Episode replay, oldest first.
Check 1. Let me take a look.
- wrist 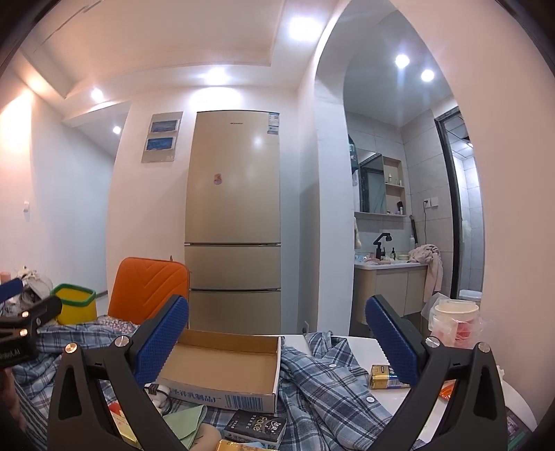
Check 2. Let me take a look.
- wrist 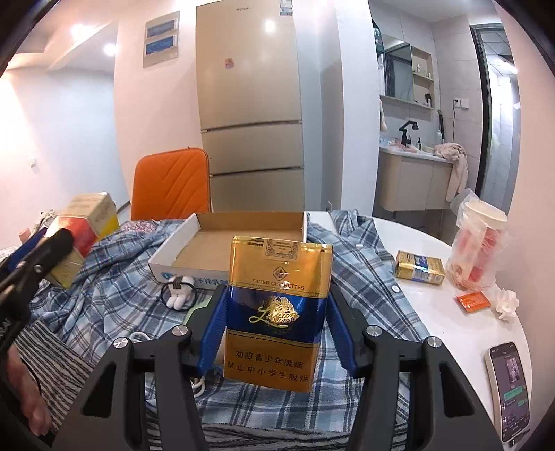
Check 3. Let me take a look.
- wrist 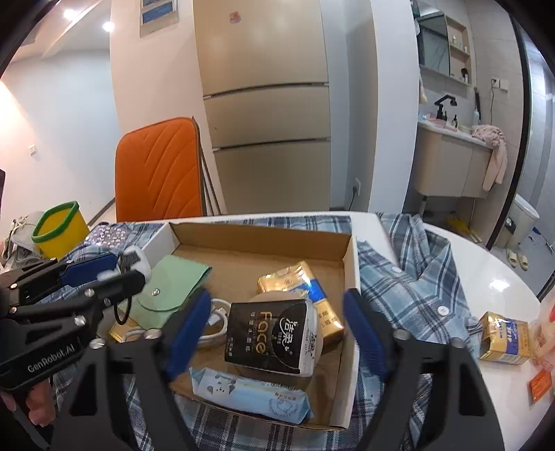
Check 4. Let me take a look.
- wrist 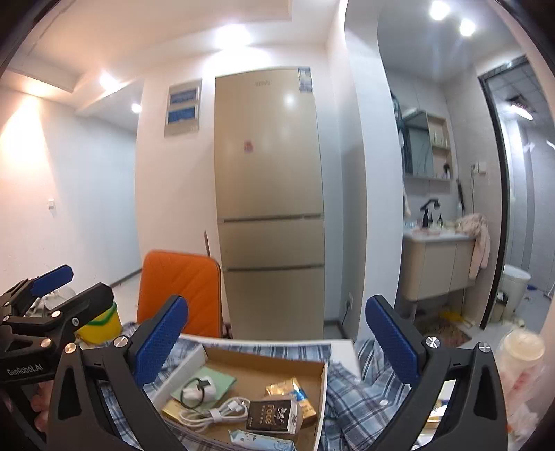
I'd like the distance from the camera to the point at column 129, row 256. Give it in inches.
108.4
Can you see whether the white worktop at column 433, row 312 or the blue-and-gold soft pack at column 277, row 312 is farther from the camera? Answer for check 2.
white worktop
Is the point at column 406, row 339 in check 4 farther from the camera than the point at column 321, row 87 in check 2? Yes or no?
No.
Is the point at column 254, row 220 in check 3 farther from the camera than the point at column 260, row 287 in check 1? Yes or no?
No.
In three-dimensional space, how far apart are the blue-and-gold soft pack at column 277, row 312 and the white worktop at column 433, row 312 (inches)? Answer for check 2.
10.2
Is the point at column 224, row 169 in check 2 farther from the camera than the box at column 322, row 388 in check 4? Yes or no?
Yes.
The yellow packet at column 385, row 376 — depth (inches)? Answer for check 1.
9.8
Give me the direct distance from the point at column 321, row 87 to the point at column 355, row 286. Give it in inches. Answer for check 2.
61.3
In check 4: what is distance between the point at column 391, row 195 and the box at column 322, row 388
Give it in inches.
41.6
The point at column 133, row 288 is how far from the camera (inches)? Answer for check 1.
23.1
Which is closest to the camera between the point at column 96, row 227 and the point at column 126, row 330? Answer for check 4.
point at column 126, row 330
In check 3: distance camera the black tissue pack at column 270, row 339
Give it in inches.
4.8
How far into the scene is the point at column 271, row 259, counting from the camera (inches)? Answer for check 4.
40.4
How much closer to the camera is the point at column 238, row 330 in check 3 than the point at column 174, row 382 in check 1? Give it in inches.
3.0
